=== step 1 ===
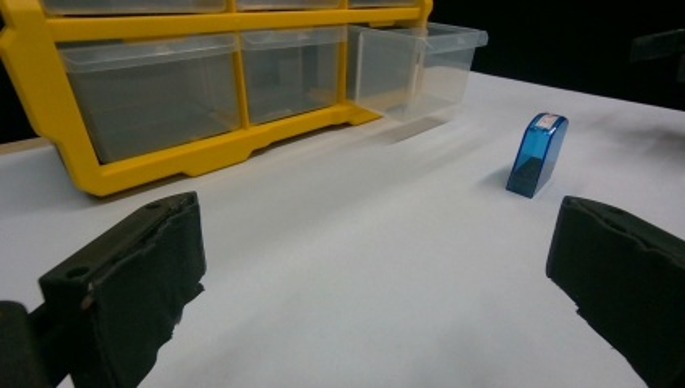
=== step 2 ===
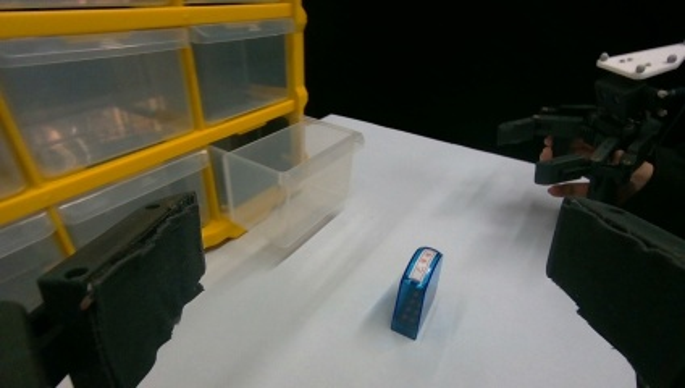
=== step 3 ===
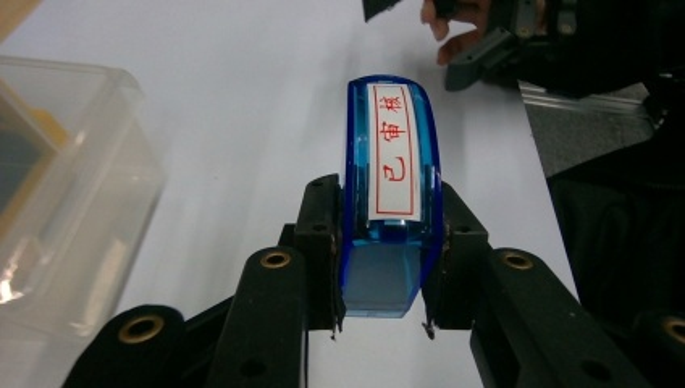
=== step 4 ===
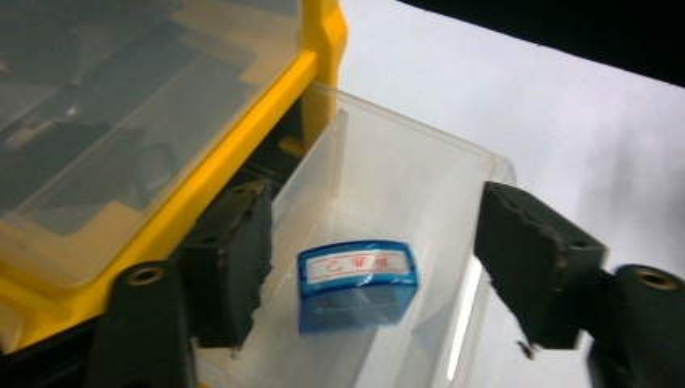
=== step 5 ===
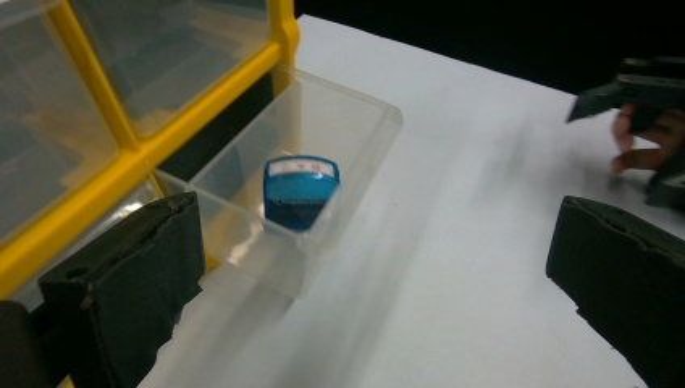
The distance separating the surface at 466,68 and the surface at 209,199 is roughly 40.7 centimeters.
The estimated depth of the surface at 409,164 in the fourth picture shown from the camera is 16.4 centimeters.
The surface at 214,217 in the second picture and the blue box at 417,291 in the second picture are 21.2 centimeters apart.
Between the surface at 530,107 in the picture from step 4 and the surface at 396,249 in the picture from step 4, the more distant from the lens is the surface at 530,107 in the picture from step 4.
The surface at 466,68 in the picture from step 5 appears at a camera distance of 46.1 centimeters.
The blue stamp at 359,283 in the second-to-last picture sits 13.0 centimeters from the camera.
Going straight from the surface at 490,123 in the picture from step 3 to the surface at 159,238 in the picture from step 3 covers 27.7 centimeters.
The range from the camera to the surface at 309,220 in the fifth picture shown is 23.0 centimeters.
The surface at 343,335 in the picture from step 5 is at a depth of 23.5 centimeters.
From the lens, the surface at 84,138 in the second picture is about 23.1 centimeters away.
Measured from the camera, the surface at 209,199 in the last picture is 16.9 centimeters away.
